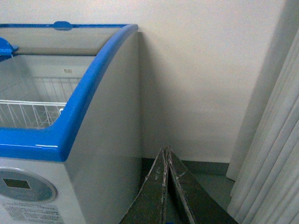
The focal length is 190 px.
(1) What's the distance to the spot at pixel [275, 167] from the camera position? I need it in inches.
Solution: around 22.7 in
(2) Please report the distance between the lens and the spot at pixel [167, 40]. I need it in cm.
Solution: around 67.8 cm
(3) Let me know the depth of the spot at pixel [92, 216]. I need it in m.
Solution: around 0.326 m
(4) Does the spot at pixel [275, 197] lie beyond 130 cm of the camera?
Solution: no
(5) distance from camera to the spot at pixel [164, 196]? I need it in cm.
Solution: around 6.7 cm
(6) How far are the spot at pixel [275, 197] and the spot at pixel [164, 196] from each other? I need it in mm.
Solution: around 689 mm
